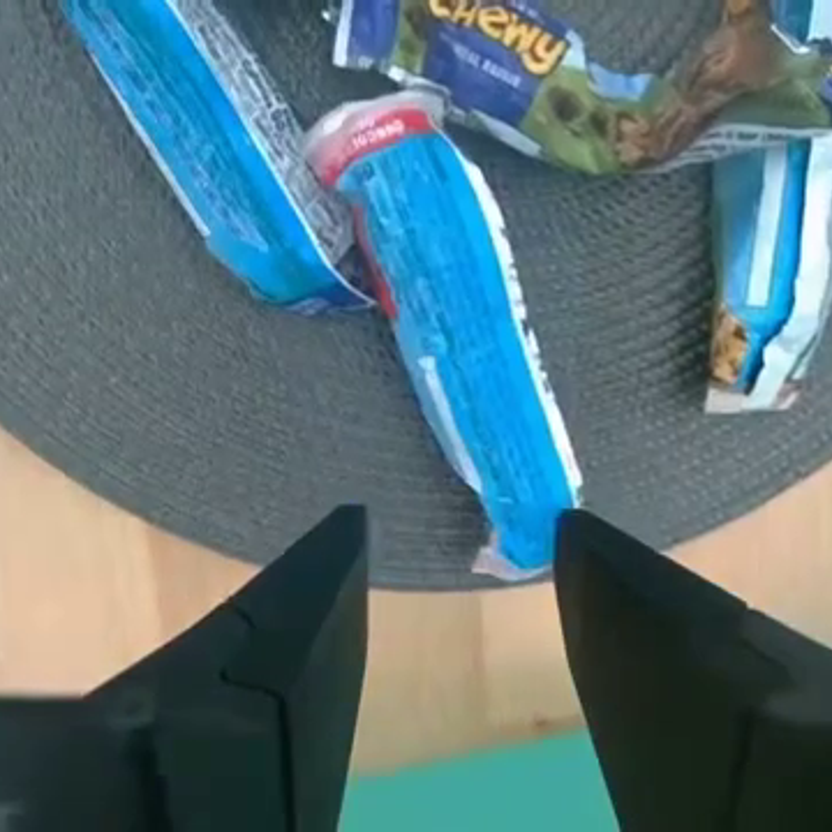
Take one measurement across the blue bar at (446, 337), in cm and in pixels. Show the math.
Real size ≈ 3.1 cm
Endpoints: (400, 357), (526, 305)
Apparent size = √((526 − 400)² + (357 − 305)²) = 136 px
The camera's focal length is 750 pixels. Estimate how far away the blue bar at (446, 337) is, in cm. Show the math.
Depth = focal length × real size ÷ apparent size = 750 × 3.1 ÷ 136 = 17.1 cm
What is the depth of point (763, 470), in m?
0.234
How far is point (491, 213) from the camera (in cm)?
16.5
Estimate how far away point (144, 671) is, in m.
0.061
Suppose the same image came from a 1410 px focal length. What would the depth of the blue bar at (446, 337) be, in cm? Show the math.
Depth = focal length × real size ÷ apparent size = 1410 × 3.1 ÷ 136 = 32.1 cm
